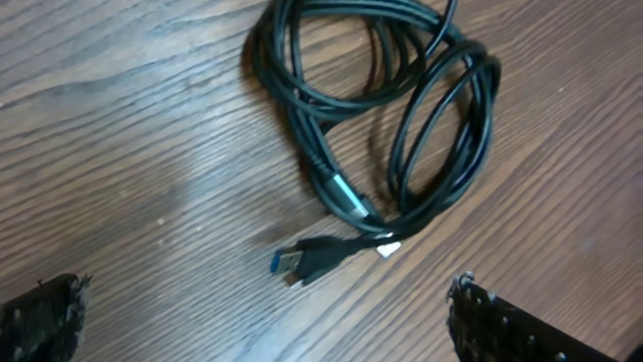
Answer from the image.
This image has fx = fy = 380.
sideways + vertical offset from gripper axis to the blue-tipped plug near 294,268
You'd move 11 mm right and 44 mm down.

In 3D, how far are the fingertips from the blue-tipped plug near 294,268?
Around 76 mm, I'd say.

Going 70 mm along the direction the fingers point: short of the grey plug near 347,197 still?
yes

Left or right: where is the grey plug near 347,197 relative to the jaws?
Going by the photo, right.

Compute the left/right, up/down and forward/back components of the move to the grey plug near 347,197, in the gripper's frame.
It's 39 mm right, 28 mm down and 97 mm forward in the gripper's frame.

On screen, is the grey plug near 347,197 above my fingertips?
Yes.

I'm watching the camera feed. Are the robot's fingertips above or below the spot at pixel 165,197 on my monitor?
In the photo, the robot's fingertips are below the spot at pixel 165,197.

